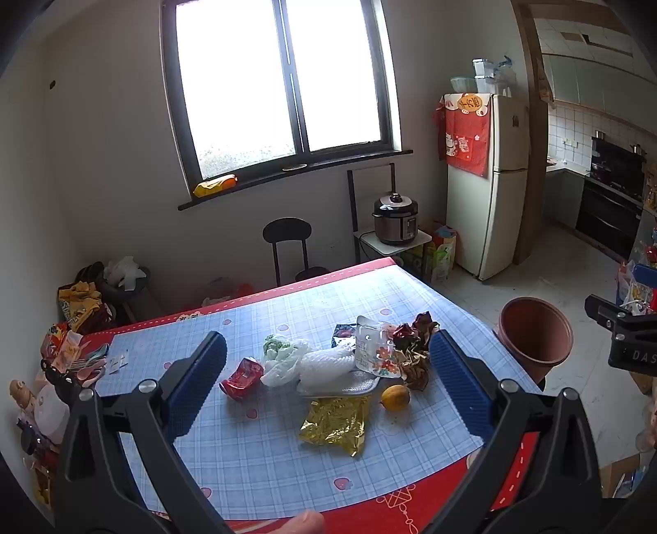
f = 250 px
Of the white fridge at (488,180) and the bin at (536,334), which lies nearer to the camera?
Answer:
The bin.
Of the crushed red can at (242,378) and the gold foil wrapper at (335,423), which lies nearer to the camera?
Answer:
The gold foil wrapper.
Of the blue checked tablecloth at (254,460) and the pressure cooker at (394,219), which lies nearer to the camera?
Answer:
The blue checked tablecloth.
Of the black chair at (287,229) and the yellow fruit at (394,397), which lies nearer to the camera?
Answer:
The yellow fruit.
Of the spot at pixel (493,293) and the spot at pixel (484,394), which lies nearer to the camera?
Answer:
The spot at pixel (484,394).
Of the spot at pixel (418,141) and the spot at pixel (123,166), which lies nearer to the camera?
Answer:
The spot at pixel (123,166).
